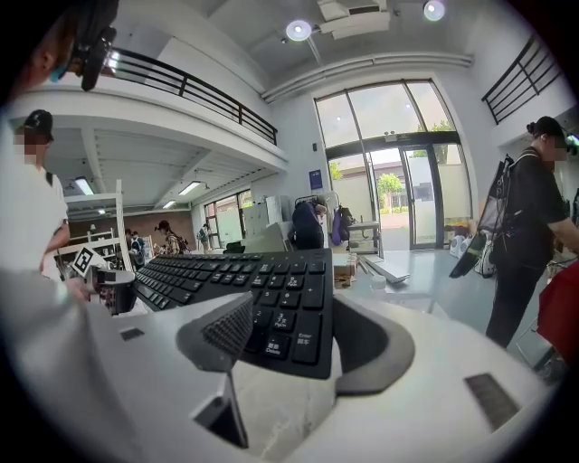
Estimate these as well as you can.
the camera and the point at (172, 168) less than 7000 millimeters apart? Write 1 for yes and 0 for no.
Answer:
1
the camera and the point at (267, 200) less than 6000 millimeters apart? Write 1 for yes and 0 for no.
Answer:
1
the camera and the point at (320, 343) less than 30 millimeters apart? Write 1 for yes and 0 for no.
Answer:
0
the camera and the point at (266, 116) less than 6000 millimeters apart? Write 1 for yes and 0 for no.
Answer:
1
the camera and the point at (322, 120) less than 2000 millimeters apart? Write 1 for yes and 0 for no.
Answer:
0
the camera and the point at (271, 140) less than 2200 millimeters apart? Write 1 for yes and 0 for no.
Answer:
0
